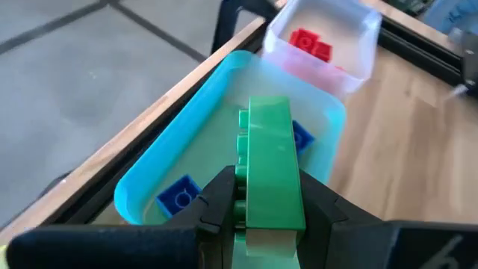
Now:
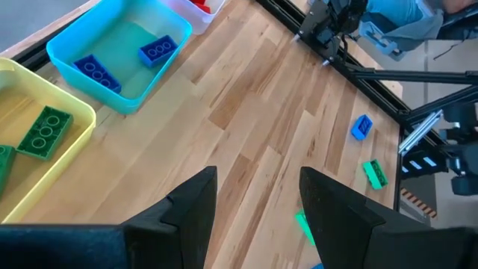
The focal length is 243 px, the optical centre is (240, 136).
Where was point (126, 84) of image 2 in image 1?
hidden
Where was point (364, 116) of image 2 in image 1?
out of view
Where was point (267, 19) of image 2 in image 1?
[409, 71]
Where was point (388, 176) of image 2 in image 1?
out of view
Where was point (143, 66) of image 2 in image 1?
hidden
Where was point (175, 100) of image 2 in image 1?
hidden
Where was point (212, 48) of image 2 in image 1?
[350, 128]
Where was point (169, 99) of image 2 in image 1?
hidden
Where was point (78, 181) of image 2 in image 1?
out of view
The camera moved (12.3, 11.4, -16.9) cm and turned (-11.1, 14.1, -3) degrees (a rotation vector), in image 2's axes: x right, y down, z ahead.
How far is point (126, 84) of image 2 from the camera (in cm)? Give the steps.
Same point in image 1: hidden, so can't triangulate
Depth by eye ≈ 38.8 cm
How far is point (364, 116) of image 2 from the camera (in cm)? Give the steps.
Same point in image 1: out of view, so can't triangulate
Depth by eye ≈ 63.0 cm
